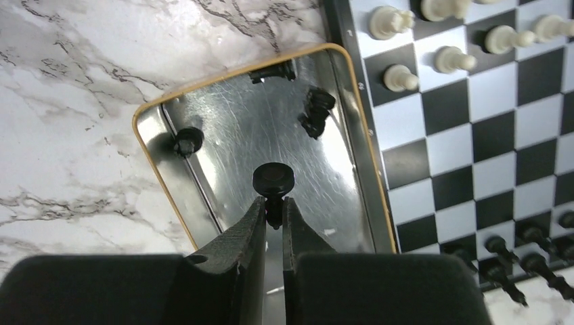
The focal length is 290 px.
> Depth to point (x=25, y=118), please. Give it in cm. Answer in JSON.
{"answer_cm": 18.8}
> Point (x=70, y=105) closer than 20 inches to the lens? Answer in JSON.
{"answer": true}
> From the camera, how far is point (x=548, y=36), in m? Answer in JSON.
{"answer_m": 0.177}
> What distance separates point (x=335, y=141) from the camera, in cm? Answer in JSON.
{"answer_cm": 20.9}
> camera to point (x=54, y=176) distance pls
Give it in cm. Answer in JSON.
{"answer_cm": 20.5}
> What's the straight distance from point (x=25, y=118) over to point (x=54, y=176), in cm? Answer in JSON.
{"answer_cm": 4.2}
